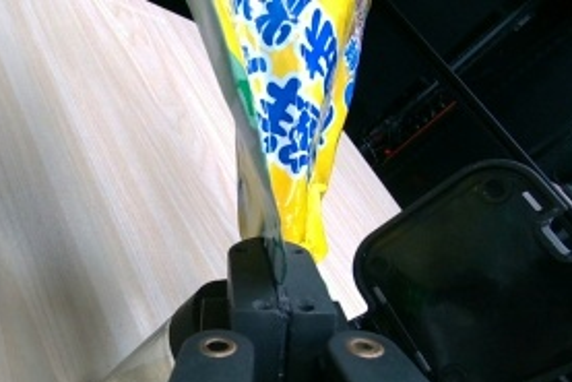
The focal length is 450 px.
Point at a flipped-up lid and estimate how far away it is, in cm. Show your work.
Location: (502, 296)
Edges: (426, 197), (552, 376)
Apparent span = √((552 - 426)² + (376 - 197)²) = 219 px
Real span ≈ 7.2 cm
Depth = focal length × real span / apparent span = 450 × 7.2 / 219 = 14.8 cm
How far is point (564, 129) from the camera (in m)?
1.431
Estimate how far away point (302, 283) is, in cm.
9.1
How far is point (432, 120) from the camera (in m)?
1.916
